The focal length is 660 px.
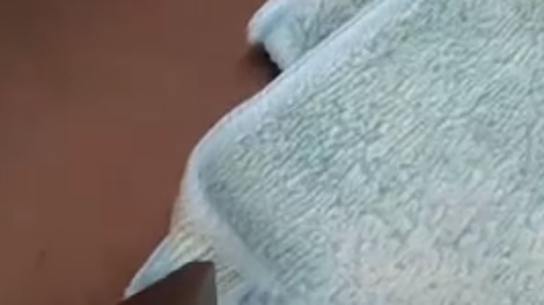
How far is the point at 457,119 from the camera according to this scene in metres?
0.17

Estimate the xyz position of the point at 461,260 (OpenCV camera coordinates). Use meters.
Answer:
(0.047, 0.027, 0.158)

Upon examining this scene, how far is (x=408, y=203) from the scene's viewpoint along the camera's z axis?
16.0 centimetres

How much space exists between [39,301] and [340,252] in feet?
0.22

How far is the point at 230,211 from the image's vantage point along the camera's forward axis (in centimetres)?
15.5

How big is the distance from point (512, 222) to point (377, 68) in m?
0.05

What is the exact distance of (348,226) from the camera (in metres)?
0.16

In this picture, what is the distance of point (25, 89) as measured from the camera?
0.522 feet

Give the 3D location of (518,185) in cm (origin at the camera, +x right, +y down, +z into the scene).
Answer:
(6.3, 0.8, 16.3)

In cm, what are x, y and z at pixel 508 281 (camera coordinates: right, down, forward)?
(5.8, 3.2, 15.7)

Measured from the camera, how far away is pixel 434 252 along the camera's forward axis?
0.16 meters

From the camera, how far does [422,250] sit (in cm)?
15.8

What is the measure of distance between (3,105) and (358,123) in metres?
0.08

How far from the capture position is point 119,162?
0.517ft

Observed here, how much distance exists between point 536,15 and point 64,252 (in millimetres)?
133

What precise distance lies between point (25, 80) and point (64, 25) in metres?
0.02

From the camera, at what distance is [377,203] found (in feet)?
0.52
